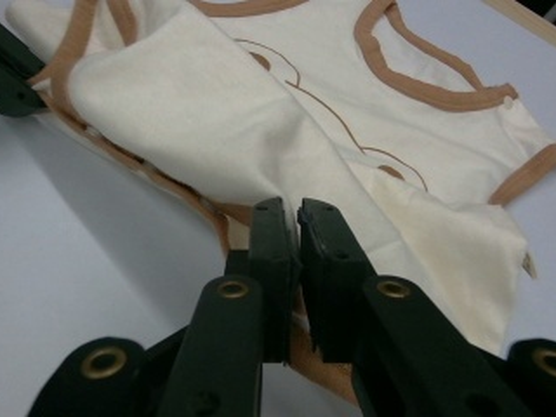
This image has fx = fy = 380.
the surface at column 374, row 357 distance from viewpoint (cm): 7
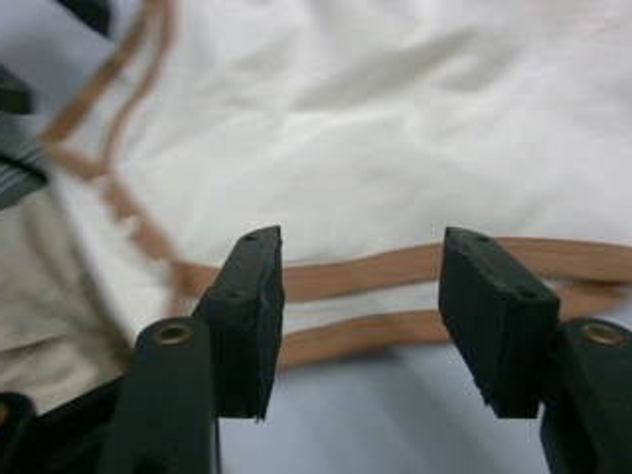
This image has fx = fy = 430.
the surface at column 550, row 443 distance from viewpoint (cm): 7
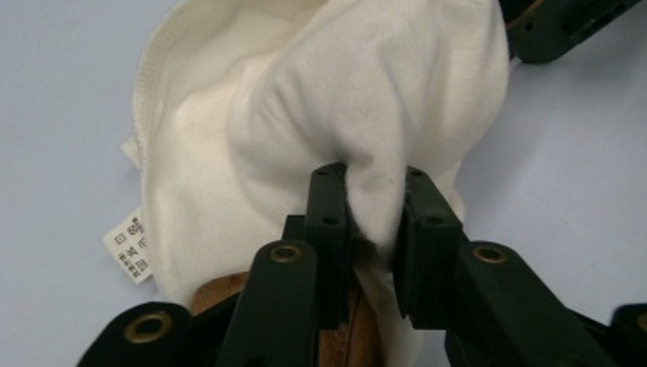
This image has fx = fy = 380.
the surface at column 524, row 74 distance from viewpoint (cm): 14
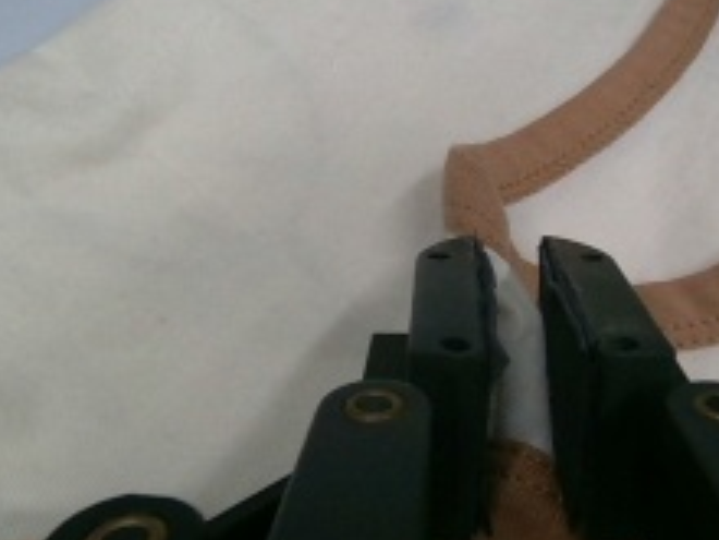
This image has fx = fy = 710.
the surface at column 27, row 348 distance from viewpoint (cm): 10
